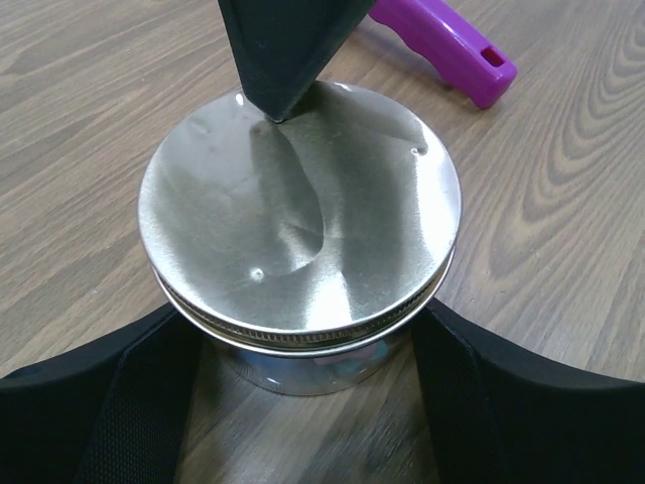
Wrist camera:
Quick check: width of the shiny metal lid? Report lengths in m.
To grasp the shiny metal lid, the gripper must open about 0.077 metres.
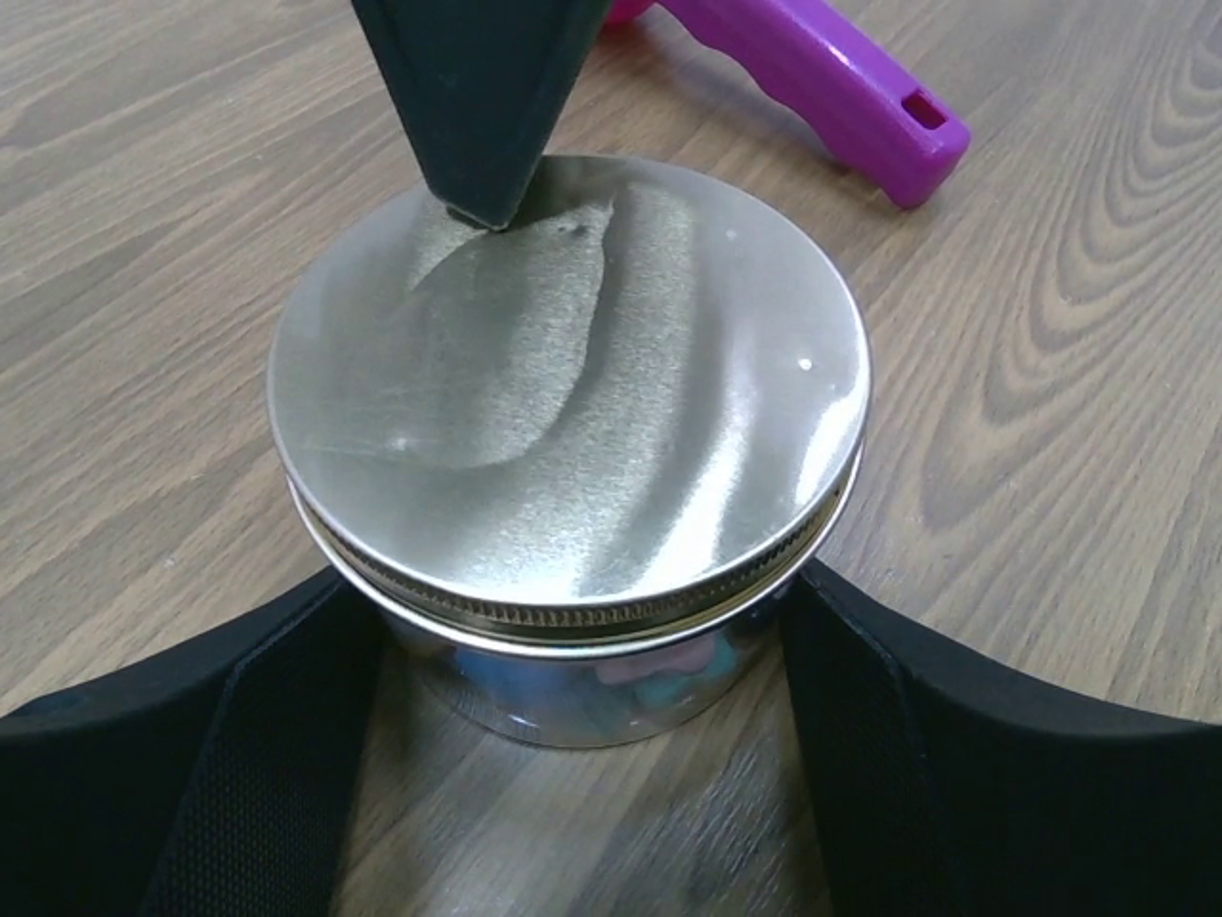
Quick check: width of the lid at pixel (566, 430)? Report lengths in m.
To grasp the lid at pixel (566, 430), the gripper must open about 0.076 metres.
